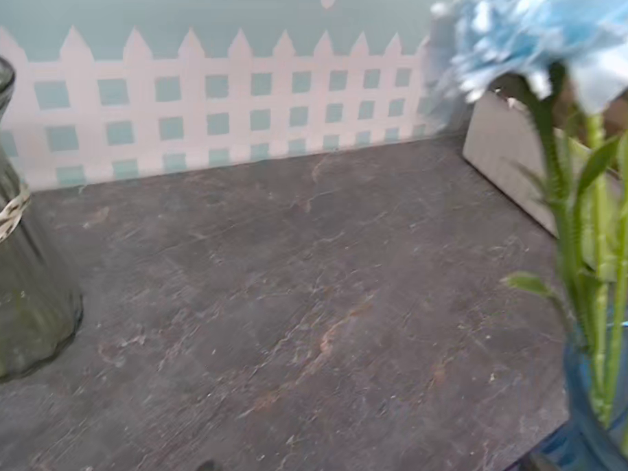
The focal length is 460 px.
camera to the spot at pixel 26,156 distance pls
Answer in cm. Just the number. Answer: 57.4
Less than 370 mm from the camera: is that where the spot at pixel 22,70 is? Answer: No.
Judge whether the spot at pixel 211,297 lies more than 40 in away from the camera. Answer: No.
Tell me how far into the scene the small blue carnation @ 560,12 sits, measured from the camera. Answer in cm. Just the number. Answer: 10.7
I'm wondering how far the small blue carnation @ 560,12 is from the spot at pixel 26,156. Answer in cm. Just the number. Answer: 60.8
